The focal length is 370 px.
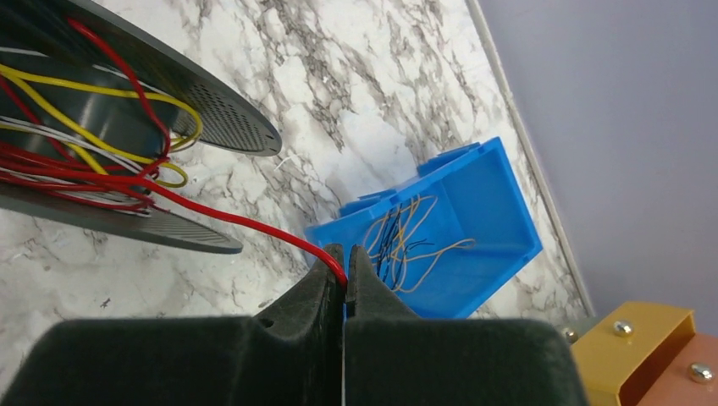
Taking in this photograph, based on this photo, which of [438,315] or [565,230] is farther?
[565,230]

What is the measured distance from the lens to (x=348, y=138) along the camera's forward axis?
18.11 inches

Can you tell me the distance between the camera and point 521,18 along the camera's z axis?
0.566m

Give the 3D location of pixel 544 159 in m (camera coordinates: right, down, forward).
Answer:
(0.320, -0.080, 0.637)

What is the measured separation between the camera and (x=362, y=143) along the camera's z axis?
470 millimetres

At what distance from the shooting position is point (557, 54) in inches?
21.54

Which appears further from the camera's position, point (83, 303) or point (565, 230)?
point (565, 230)

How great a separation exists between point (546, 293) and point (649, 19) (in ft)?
1.379

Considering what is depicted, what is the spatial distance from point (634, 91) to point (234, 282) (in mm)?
564

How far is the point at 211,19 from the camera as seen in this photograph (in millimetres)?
391

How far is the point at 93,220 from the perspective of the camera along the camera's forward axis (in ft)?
0.399

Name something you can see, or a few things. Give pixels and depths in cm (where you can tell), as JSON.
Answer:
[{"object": "red cable", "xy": [245, 222]}, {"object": "spool", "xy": [127, 128], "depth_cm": 17.0}]

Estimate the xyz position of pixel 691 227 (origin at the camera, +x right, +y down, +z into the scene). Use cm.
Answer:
(46.1, 3.2, 50.7)

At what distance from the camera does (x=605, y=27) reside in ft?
1.593

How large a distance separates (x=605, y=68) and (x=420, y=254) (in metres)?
0.367

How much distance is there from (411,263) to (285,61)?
11.54 inches

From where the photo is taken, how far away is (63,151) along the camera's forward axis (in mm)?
154

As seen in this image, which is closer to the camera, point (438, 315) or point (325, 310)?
point (325, 310)
